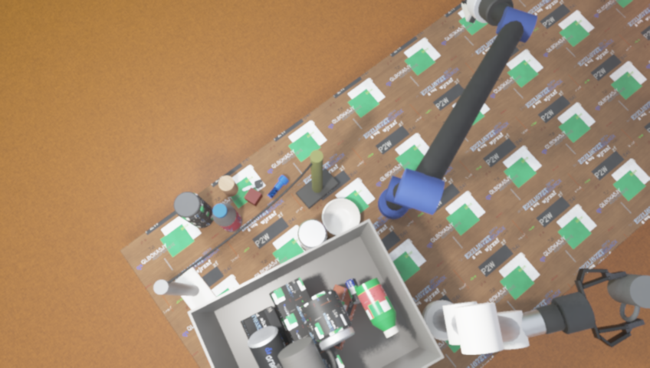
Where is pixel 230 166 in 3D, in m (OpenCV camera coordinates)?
(-0.368, -0.067, 1.901)

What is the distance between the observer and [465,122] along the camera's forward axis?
842 mm

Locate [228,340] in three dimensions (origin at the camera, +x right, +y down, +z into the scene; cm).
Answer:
(-22.6, 36.4, 114.1)

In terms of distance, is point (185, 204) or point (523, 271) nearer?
point (185, 204)

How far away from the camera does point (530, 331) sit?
1054 millimetres

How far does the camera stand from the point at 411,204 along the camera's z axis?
0.763 meters

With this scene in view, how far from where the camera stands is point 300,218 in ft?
3.985

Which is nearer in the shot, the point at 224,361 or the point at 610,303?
the point at 224,361

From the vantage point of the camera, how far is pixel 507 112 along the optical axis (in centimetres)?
128.7

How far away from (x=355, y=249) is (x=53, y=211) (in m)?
1.285

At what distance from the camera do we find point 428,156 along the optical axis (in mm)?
796

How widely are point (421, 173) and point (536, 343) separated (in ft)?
4.259

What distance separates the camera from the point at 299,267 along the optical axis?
1.175m

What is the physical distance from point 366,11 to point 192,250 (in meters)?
1.343

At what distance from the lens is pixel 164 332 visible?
175.2 centimetres

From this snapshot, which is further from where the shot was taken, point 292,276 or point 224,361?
point 292,276

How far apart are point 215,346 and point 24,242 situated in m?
1.214

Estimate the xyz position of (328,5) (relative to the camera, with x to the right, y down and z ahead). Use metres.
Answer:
(0.015, -0.755, 2.075)

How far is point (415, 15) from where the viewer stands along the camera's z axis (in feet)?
6.783

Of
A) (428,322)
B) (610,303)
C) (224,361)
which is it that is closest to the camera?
(224,361)

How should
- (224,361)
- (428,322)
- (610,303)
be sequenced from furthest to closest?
(610,303) > (428,322) > (224,361)

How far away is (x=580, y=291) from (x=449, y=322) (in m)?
0.337

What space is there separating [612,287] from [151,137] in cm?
161.9
